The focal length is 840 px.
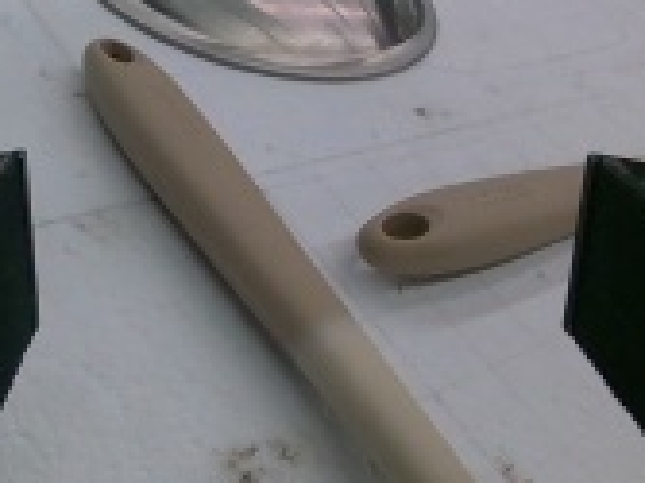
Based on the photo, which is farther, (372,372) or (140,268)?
(140,268)

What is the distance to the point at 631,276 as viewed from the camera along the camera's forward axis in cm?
9.8

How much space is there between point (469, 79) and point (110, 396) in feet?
0.646

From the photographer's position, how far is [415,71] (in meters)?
0.307

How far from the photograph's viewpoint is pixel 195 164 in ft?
0.671

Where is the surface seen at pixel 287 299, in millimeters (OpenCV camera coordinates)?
(-8, 12, 183)

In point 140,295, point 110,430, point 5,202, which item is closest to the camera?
point 5,202

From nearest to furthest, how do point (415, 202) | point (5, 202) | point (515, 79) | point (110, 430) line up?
1. point (5, 202)
2. point (110, 430)
3. point (415, 202)
4. point (515, 79)

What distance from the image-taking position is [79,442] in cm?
15.9

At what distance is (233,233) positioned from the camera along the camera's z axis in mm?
193

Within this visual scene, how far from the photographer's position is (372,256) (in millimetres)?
211

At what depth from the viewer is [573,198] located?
24.9 centimetres

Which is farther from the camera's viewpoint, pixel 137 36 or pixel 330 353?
pixel 137 36

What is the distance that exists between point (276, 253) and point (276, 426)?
0.124 ft

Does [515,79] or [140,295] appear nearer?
[140,295]

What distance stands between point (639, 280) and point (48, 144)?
16.5cm

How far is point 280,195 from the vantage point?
232mm

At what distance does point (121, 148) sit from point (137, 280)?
0.048m

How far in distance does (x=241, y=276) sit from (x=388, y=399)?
4.4 cm

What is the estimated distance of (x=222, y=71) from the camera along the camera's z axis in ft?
0.884

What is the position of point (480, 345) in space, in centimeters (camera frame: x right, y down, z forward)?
(3.8, 2.5, 21.3)

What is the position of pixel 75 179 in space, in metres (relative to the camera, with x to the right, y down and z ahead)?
(-0.064, -0.016, 0.211)

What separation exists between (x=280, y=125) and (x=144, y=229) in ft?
0.221
